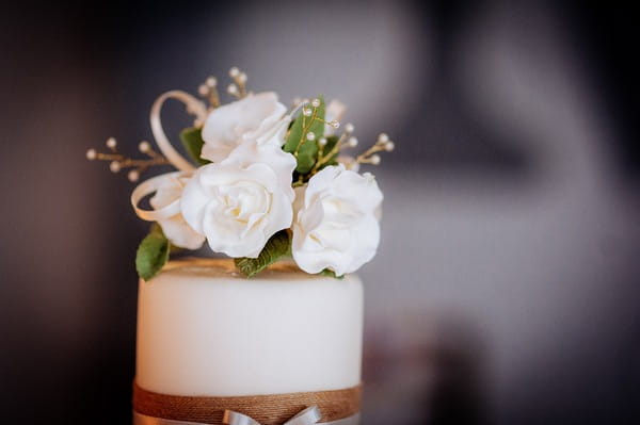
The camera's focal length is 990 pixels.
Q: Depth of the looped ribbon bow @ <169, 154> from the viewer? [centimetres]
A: Roughly 72.6 cm.
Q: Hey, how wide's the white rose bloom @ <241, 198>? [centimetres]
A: Approximately 7.4 cm.
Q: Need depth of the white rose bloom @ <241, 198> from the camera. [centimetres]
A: Its depth is about 62.9 cm.
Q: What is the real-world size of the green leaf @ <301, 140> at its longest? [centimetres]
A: I'd put the green leaf @ <301, 140> at 5.3 cm.
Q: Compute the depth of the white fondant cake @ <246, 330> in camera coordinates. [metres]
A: Depth: 0.638 m.
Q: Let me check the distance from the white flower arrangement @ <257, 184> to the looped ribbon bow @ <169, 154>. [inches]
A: I'd say 4.7 in.
